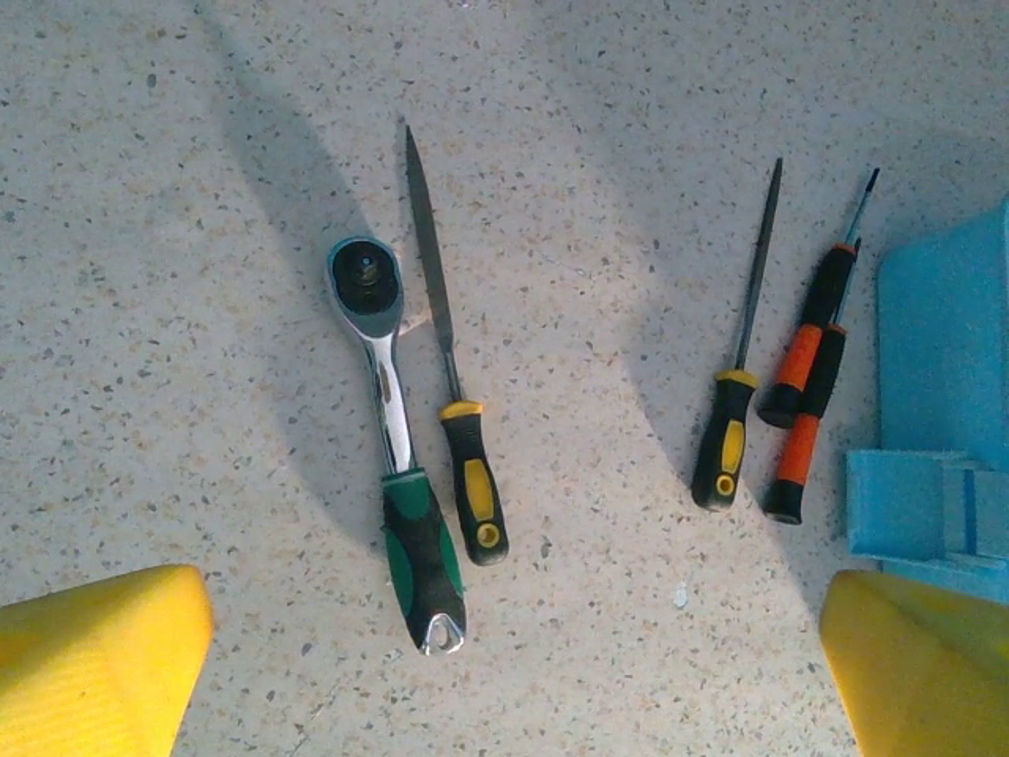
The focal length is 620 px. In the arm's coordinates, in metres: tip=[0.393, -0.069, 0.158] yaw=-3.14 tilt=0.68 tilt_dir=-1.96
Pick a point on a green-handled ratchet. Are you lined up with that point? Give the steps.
Green-handled ratchet: pixel (387, 426)
Going straight down, the gripper lands at: (407, 527)
Error right in the picture ≈ -0.008 m
Error up in the picture ≈ 0.036 m
Picture right, in the arm's axes = (cos(yaw), sin(yaw)) = (cos(-3.14), sin(-3.14)) = (-1.000, -0.002)
Picture up, in the arm's axes = (-sin(yaw), cos(yaw)) = (0.002, -1.000)
Move = error right · picture right + error up · picture up = -0.008 · (-1.000, -0.002) + 0.036 · (0.002, -1.000) = (0.008, -0.036) m
New position = tip + move = (0.393, -0.069) + (0.008, -0.036) = (0.401, -0.105) m
Distance to move = √(0.008² + (-0.036)²) = 0.037 m
Lined up (within 0.02 m)? 0.037 ≥ 0.02, so no
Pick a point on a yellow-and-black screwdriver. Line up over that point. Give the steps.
Yellow-and-black screwdriver: pixel (733, 418)
Going straight down, the gripper lands at: (407, 527)
Error right in the picture ≈ 0.137 m
Error up in the picture ≈ 0.043 m
Picture right, in the arm's axes = (cos(yaw), sin(yaw)) = (cos(-3.14), sin(-3.14)) = (-1.000, -0.002)
Picture up, in the arm's axes = (-sin(yaw), cos(yaw)) = (0.002, -1.000)
Move = error right · picture right + error up · picture up = 0.137 · (-1.000, -0.002) + 0.043 · (0.002, -1.000) = (-0.137, -0.043) m
New position = tip + move = (0.393, -0.069) + (-0.137, -0.043) = (0.256, -0.112) m
Distance to move = √((-0.137)² + (-0.043)²) = 0.144 m
Lined up before the move (within 0.02 m)? 0.144 ≥ 0.02, so no
